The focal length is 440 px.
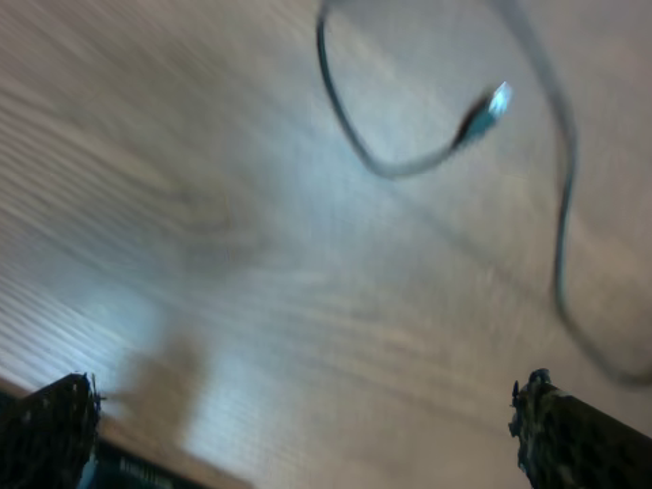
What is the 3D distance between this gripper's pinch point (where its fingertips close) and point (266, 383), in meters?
0.281

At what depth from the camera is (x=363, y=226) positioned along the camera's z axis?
1.136 feet

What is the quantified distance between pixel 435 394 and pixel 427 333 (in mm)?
60

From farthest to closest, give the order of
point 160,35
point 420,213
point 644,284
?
point 644,284 → point 420,213 → point 160,35

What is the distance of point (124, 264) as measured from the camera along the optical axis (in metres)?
0.319

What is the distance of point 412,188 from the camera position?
1.137 ft

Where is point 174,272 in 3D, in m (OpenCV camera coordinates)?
(-0.114, 0.021, 0.327)

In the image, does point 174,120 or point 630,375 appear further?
point 630,375

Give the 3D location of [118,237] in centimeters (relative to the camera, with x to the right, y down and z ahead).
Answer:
(-15.0, -0.5, 31.4)

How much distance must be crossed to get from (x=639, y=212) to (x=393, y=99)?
0.799 feet

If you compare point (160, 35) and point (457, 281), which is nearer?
point (160, 35)

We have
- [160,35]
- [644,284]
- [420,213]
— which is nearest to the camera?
[160,35]

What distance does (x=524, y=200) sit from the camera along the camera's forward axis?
36.7cm

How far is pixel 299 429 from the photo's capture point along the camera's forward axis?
37.5 cm

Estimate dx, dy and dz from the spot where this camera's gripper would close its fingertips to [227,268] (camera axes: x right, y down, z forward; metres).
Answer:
(-0.071, -0.016, 0.239)

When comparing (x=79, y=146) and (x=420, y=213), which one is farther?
(x=420, y=213)

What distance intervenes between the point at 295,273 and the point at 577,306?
0.257 m

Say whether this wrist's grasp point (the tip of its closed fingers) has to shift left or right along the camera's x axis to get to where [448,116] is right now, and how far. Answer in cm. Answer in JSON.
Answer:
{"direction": "right", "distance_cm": 9.7}

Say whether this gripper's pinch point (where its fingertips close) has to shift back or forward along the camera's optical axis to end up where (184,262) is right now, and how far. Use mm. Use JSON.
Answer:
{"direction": "forward", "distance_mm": 232}

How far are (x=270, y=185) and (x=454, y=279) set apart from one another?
17.0cm

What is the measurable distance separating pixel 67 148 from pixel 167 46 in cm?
9.8

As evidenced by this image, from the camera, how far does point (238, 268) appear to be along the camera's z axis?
335 mm

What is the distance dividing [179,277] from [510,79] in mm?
294

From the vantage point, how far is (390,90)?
0.327 meters

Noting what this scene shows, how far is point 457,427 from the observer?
1.323 ft

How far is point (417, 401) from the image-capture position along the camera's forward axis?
38.9cm

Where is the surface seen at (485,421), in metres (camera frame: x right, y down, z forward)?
(0.146, 0.163, 0.407)
